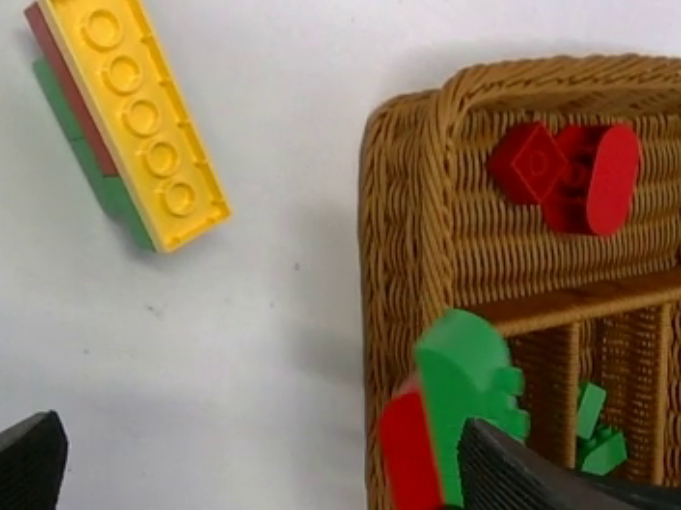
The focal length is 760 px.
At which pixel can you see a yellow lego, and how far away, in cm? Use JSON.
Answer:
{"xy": [134, 105], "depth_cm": 27.3}

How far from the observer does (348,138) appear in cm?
38.5

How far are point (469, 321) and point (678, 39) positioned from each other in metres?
0.37

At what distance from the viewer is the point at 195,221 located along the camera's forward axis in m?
0.29

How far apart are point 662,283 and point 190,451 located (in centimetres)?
30.9

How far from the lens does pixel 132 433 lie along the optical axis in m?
0.33

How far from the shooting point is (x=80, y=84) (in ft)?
0.86

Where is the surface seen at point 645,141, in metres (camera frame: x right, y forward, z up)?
(0.194, 0.506, 0.071)

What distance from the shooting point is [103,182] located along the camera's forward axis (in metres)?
0.31

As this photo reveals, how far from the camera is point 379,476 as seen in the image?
0.40 metres

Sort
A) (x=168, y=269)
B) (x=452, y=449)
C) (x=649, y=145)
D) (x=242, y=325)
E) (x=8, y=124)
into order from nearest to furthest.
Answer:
1. (x=452, y=449)
2. (x=8, y=124)
3. (x=168, y=269)
4. (x=242, y=325)
5. (x=649, y=145)

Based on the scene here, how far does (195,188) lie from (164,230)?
2.0 centimetres

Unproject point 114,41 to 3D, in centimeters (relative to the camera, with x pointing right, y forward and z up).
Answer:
(-7.8, 26.4, 7.3)

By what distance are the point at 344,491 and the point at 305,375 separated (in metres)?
0.07

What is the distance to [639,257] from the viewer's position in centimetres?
52.2

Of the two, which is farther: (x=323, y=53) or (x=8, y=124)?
(x=323, y=53)

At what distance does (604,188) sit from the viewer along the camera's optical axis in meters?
0.44
